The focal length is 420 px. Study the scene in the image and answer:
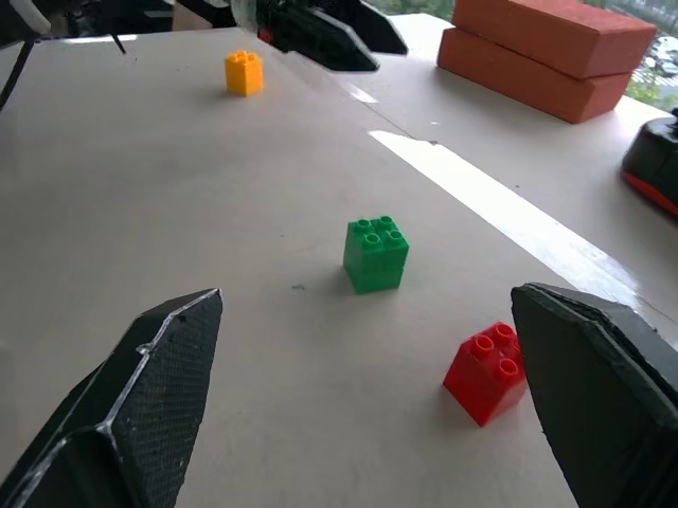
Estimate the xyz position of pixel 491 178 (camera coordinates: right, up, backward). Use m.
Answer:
(0.151, 0.072, -0.396)

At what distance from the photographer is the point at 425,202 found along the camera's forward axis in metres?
0.358

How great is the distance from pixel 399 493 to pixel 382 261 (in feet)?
0.416

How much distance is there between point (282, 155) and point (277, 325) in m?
0.203

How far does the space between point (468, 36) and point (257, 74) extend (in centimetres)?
31.1

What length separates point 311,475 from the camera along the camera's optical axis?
0.612 feet

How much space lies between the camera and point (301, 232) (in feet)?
1.035

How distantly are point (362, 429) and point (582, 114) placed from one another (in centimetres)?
49.2

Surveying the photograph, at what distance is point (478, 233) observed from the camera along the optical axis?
330 mm

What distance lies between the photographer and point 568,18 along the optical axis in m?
0.490

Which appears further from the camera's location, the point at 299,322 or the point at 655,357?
the point at 299,322

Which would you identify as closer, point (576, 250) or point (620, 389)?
point (620, 389)

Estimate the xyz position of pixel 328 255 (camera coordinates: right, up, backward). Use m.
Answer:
(-0.002, -0.001, -0.298)

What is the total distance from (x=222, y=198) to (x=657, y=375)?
12.48 inches

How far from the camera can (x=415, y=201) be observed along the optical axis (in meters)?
0.358

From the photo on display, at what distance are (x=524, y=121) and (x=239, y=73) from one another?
0.340m

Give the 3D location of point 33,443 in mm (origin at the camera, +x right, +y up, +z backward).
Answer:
(-40, -26, -56)

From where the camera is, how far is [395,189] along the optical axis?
1.209 ft

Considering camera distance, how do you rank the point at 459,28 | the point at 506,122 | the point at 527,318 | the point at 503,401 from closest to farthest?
1. the point at 527,318
2. the point at 503,401
3. the point at 506,122
4. the point at 459,28

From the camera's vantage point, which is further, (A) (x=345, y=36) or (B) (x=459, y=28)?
(B) (x=459, y=28)

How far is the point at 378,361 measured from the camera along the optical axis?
0.235 meters

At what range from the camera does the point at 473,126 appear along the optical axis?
0.479m

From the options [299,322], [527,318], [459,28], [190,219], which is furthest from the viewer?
[459,28]
